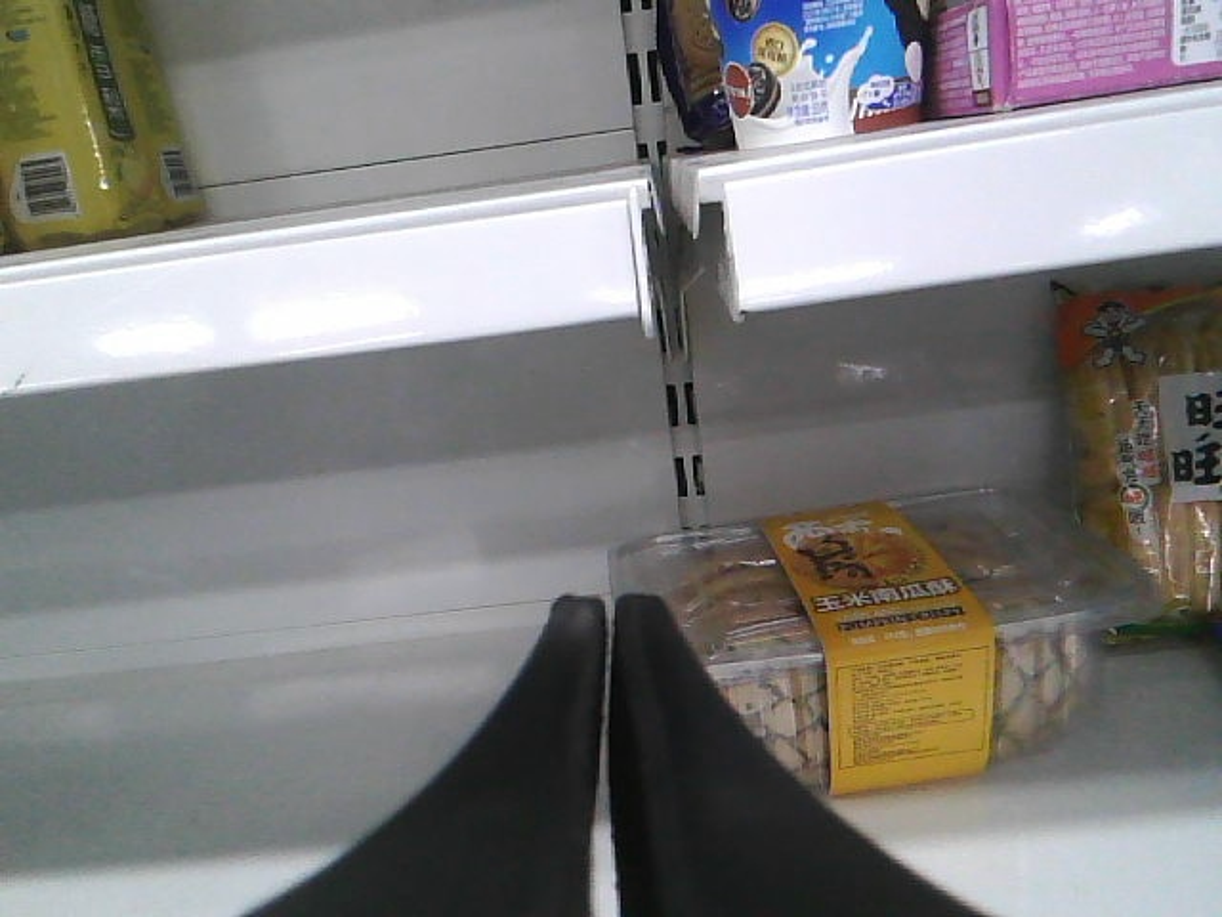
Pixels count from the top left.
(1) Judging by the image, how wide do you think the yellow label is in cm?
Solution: That'd be about 8.1 cm.
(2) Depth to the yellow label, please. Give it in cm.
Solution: The yellow label sits about 43.3 cm away.
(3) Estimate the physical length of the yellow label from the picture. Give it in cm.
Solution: I make the yellow label about 15.9 cm.
